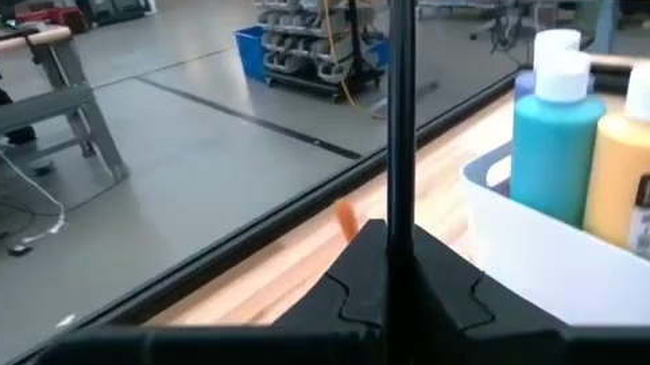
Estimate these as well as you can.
Need to know the nearer one: the spot at [646, 16] or the thin dark brush @ [397, 124]. -> the thin dark brush @ [397, 124]
How far is the thin dark brush @ [397, 124] located from the spot at [70, 202]? Round it. -> approx. 2.7 m
Kindly provide the distance between the spot at [484, 248] and the spot at [347, 42]. Round it. -> approx. 2.9 m
Depth check: which is nearer the camera, the spot at [484, 248] or the spot at [175, 82]? -> the spot at [484, 248]
